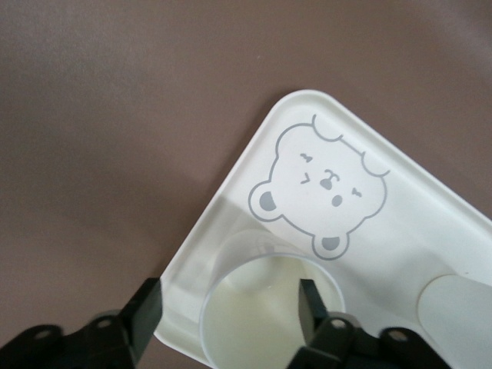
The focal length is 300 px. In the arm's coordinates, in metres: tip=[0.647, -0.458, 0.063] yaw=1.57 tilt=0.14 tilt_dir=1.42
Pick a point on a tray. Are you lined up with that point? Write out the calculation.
Tray: pixel (317, 180)
Going straight down, the gripper lands at: (222, 258)
Gap right in the picture ≈ 0.075 m
Gap up in the picture ≈ 0.059 m
Picture right, in the arm's axes = (cos(yaw), sin(yaw)) = (cos(1.57), sin(1.57)) = (0.001, 1.000)
Picture up, in the arm's axes = (-sin(yaw), cos(yaw)) = (-1.000, 0.001)
Move = gap right · picture right + gap up · picture up = 0.075 · (0.001, 1.000) + 0.059 · (-1.000, 0.001) = (-0.059, 0.075) m
Target = tip + move = (0.647, -0.458) + (-0.059, 0.075) = (0.588, -0.383) m
Length of the move = √((-0.059)² + 0.075²) = 0.095 m
Lined up (within 0.02 m)? 0.095 ≥ 0.02, so no
